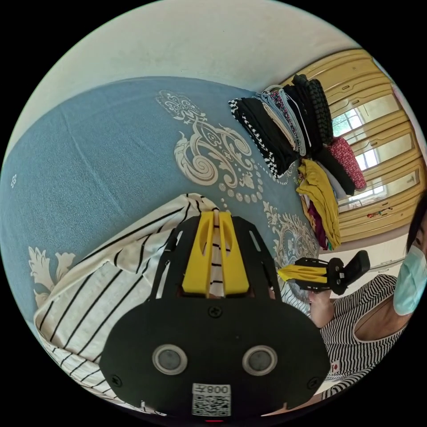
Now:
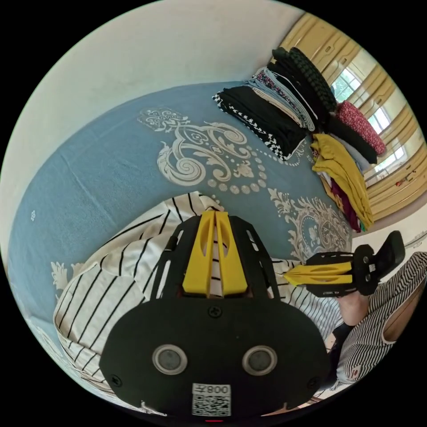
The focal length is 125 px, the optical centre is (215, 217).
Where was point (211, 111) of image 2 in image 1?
[225, 115]
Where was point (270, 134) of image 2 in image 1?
[271, 153]
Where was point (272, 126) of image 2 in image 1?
[275, 146]
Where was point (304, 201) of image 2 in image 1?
[287, 217]
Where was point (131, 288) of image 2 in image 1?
[137, 285]
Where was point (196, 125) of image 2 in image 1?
[212, 125]
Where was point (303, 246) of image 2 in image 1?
[282, 254]
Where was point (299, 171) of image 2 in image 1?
[286, 189]
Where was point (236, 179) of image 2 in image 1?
[241, 188]
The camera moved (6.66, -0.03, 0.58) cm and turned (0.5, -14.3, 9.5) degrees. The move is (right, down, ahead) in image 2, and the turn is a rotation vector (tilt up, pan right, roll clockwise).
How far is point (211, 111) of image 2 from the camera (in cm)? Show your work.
Match in image 1: (225, 115)
Lens distortion: too large to triangulate
Estimated depth ≈ 29.3 cm
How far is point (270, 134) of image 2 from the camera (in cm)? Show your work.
Match in image 1: (271, 153)
Lens distortion: too large to triangulate
Estimated depth ≈ 30.0 cm
